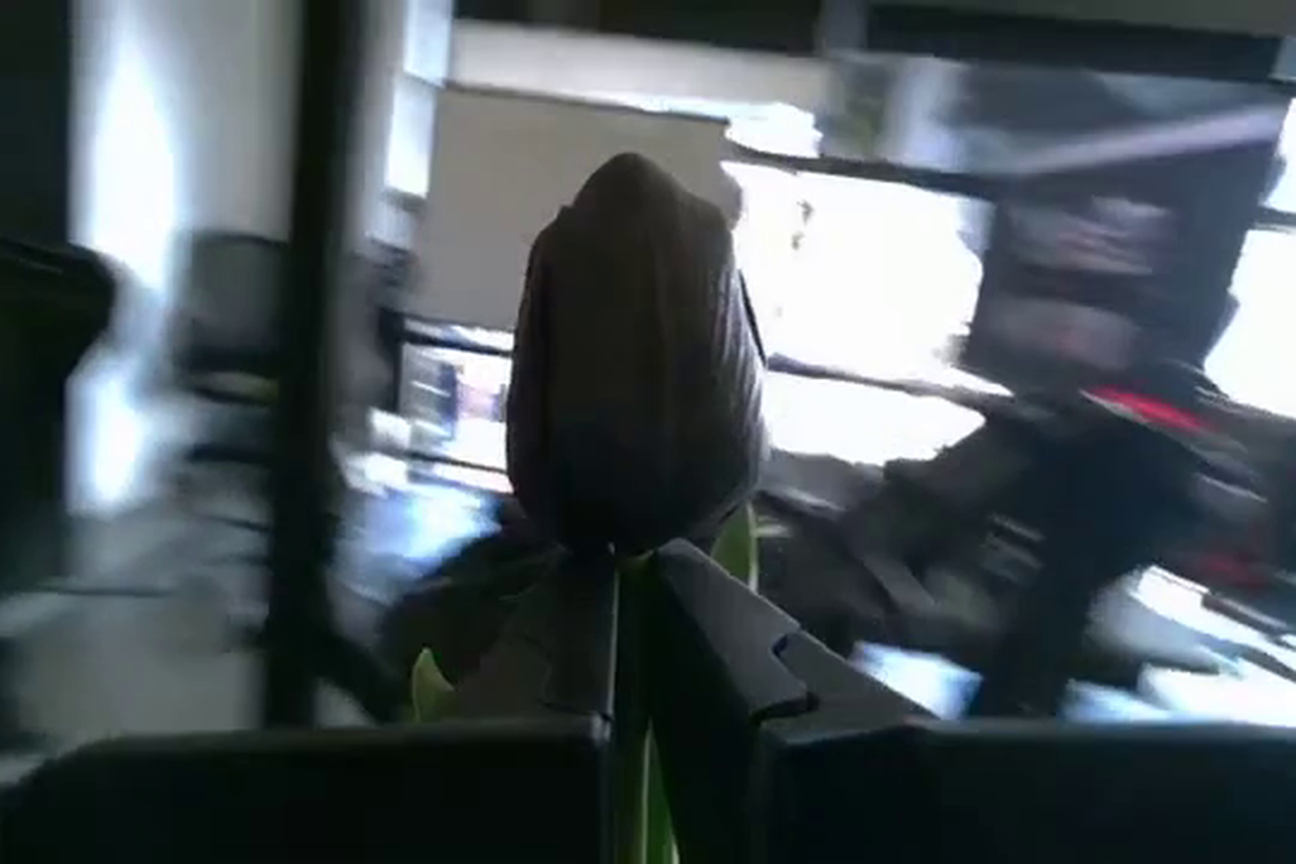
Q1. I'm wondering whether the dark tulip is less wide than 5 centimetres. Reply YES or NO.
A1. YES.

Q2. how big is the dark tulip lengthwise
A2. Somewhere around 4.9 centimetres.

